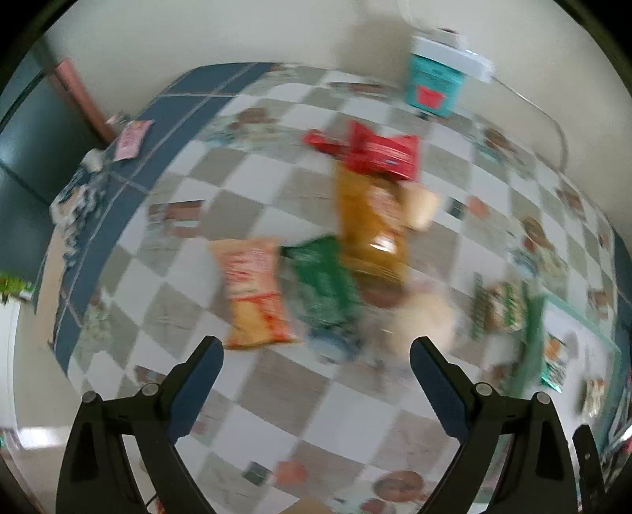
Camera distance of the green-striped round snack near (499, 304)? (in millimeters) 175 millimeters
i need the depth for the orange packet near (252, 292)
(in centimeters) 17.5 centimeters
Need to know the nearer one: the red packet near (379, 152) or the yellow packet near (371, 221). the yellow packet
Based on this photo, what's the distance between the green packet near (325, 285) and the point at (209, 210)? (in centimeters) 15.8 centimeters
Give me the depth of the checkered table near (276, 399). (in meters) 0.184 meters
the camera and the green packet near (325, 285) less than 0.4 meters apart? yes
